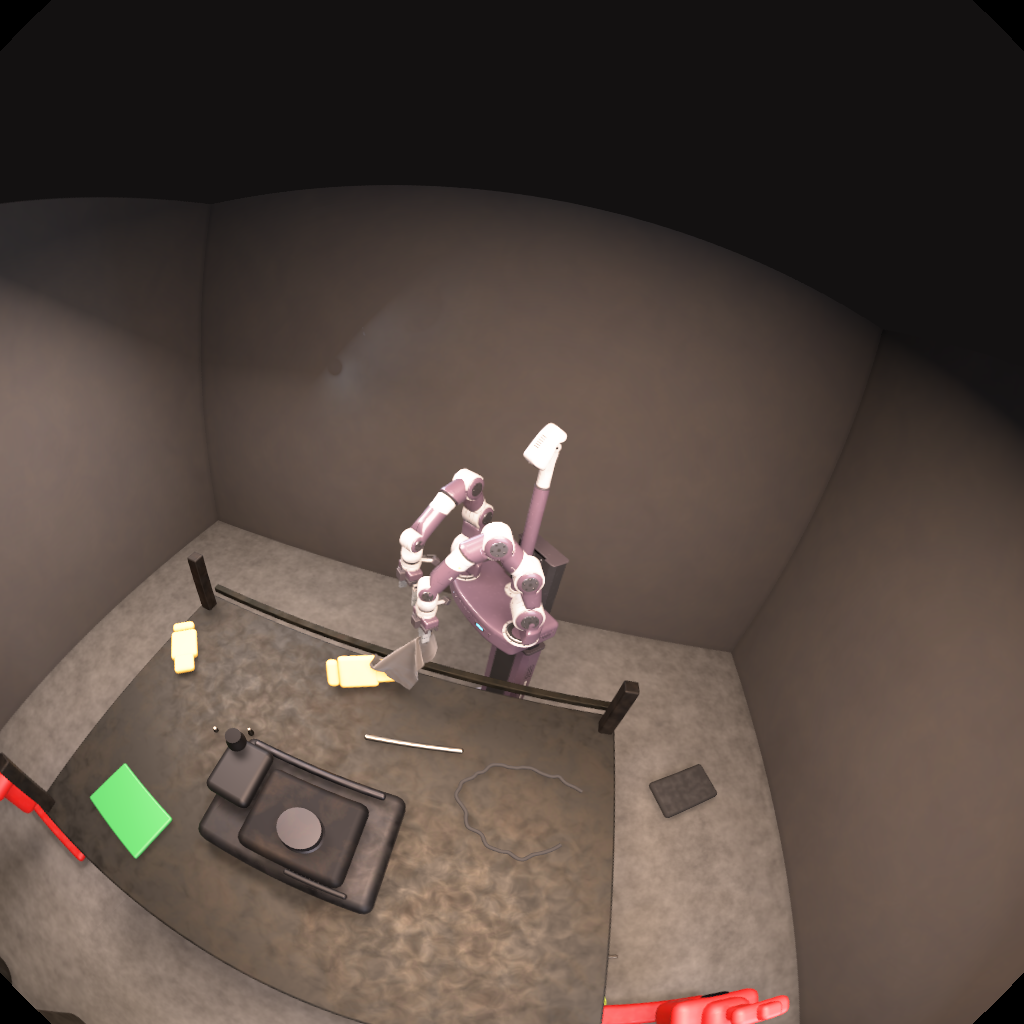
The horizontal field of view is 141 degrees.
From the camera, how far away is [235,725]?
44.66 inches

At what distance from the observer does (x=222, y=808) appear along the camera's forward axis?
2.626 ft

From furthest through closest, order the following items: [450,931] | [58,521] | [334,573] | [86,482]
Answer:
[334,573] → [86,482] → [58,521] → [450,931]

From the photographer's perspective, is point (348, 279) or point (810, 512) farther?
point (810, 512)

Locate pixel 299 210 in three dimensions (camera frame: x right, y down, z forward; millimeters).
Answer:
(-1412, -2004, 1991)

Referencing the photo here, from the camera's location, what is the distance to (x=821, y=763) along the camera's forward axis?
1.626 m

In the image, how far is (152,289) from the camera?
1815mm

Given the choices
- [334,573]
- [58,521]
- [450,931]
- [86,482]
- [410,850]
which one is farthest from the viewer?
[334,573]

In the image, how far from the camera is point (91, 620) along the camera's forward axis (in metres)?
1.834

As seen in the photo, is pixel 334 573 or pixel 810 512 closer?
pixel 810 512

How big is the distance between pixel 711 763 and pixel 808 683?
2.691 feet

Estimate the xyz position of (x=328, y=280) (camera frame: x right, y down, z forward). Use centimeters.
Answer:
(-118.9, -150.0, 222.0)

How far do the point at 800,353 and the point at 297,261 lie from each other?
3.298m

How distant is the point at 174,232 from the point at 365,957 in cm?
394.8

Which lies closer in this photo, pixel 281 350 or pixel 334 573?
pixel 281 350

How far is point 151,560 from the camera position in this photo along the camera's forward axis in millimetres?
2479

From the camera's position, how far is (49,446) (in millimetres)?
1350

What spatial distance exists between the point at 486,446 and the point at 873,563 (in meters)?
2.521

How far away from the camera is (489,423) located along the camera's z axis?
100.24 inches

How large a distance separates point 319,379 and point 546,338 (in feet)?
5.108

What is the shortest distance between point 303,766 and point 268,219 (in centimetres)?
317.0

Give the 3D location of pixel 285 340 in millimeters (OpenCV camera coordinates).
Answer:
(-1588, -1202, 2441)

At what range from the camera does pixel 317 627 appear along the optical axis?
1646 millimetres
